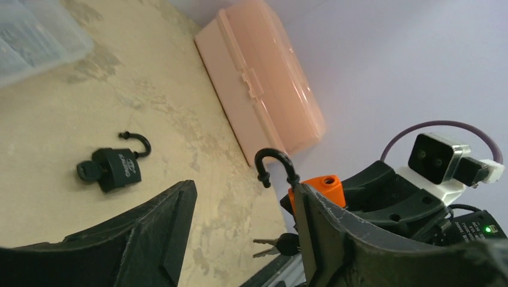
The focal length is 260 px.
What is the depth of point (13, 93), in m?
0.282
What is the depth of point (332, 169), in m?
0.788
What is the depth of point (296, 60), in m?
0.752
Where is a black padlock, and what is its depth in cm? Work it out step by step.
Pixel: (111, 168)
Opposite edges: (105, 148), (131, 183)
Apparent span = sqrt((131 - 105)**2 + (183 - 148)**2) = 44 px
Physical span ~ 5.6 cm
Distance = focal length * physical span / apparent span = 260 * 5.6 / 44 = 33.1 cm
